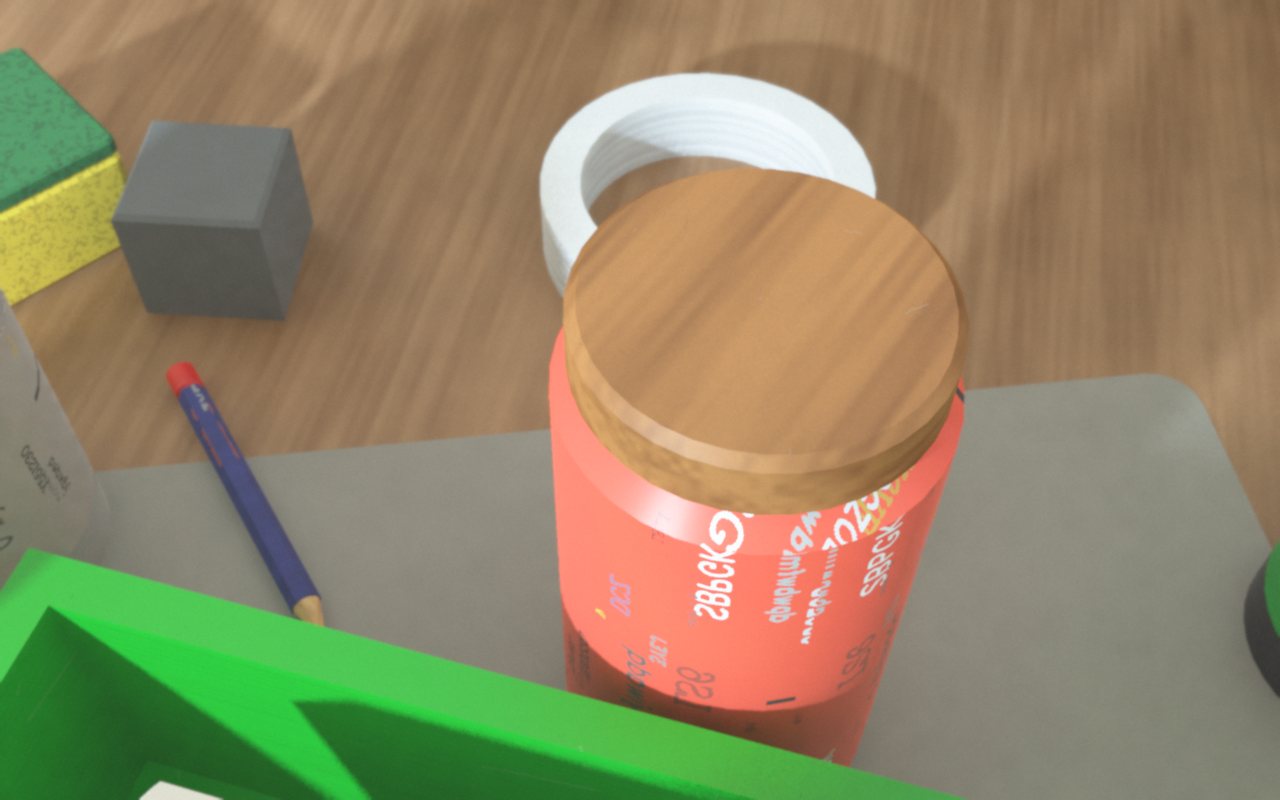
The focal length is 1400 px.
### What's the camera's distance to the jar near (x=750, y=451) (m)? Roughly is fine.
0.21 meters

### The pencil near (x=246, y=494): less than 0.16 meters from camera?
No

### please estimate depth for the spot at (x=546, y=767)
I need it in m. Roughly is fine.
0.26 meters

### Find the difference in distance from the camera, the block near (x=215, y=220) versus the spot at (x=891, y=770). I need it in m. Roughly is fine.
0.05 meters

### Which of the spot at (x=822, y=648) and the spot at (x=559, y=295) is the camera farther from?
The spot at (x=559, y=295)

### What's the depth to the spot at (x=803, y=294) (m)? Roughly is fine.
0.22 meters

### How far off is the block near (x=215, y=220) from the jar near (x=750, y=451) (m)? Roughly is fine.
0.23 meters

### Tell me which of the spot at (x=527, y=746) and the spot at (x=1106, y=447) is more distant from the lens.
The spot at (x=1106, y=447)

